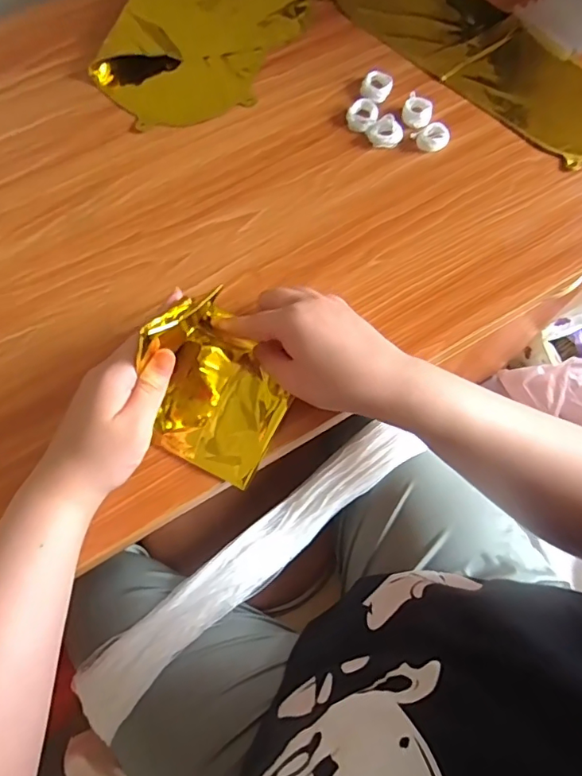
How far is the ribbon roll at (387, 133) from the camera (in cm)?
48.5
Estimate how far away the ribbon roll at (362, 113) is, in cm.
49.3
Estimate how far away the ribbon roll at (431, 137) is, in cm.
48.4
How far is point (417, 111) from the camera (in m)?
0.488
